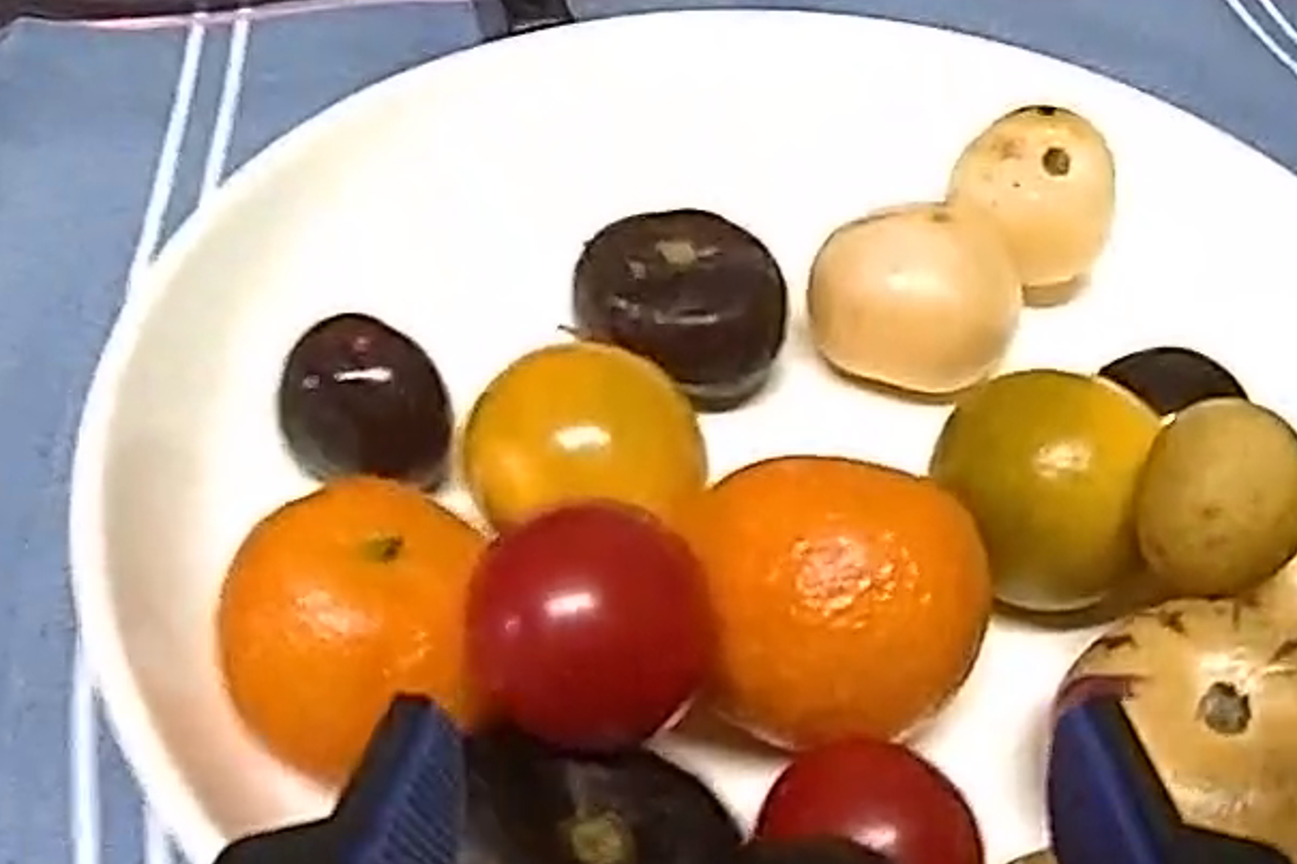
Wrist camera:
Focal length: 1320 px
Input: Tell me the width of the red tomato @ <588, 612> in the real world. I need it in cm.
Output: 3.0 cm
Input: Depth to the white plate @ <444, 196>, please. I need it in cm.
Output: 26.3 cm
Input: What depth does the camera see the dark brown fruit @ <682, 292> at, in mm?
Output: 237 mm
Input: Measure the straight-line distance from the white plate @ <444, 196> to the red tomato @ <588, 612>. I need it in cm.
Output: 13.6 cm
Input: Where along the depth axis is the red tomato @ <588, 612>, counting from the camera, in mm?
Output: 153 mm
